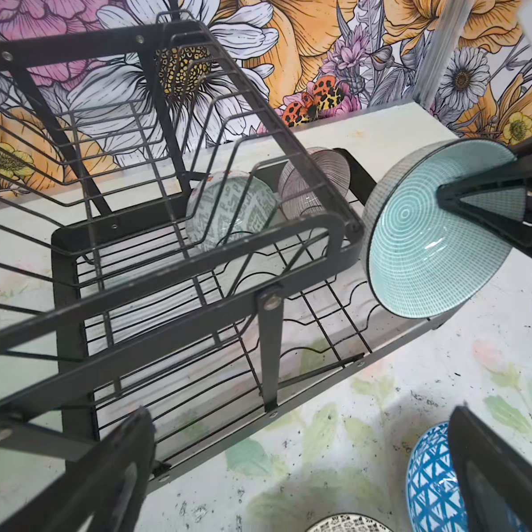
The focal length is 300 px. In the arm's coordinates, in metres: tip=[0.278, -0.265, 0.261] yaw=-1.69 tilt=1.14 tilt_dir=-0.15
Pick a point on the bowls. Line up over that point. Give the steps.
Bowls: at (417, 257)
Spot straight below the gripper: (279, 483)
Gap right in the image ≈ 0.097 m
Gap up in the image ≈ 0.123 m
Image right, in the arm's axes = (cos(yaw), sin(yaw)) = (cos(-1.69), sin(-1.69)) = (-0.119, -0.993)
Image up, in the arm's axes = (-sin(yaw), cos(yaw)) = (0.993, -0.119)
Move = gap right × image right + gap up × image up = 0.097 × (-0.119, -0.993) + 0.123 × (0.993, -0.119) = (0.111, -0.111) m
Target = tip + move = (0.278, -0.265) + (0.111, -0.111) = (0.389, -0.376) m
Distance to move = √(0.111² + (-0.111)²) = 0.157 m
Lined up before the move (within 0.02 m)? 0.157 ≥ 0.02, so no
